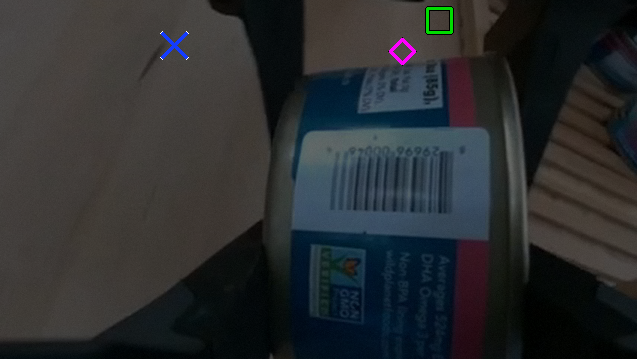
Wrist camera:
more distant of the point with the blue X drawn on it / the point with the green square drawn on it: the point with the green square drawn on it
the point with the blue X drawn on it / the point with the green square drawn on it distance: 23cm
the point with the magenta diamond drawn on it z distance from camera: 35cm
